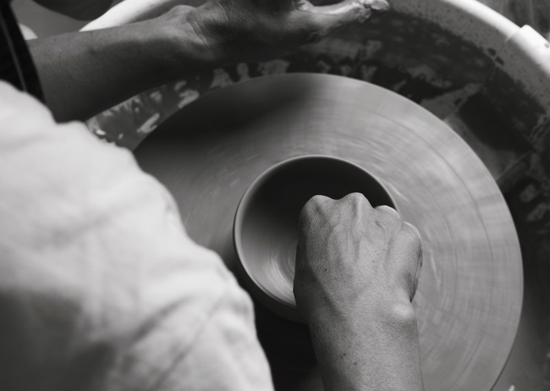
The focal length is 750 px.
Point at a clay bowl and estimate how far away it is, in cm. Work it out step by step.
Pixel: (281, 221)
Endpoints: (246, 285), (334, 158)
Size in the image = √((334 − 246)² + (285 − 158)²) = 155 px
Real size ≈ 11.0 cm
Depth = focal length × real size / size in the image = 750 × 11.0 / 155 = 53.2 cm
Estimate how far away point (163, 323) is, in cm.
31.3
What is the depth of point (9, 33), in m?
0.382
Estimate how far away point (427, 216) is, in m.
0.549
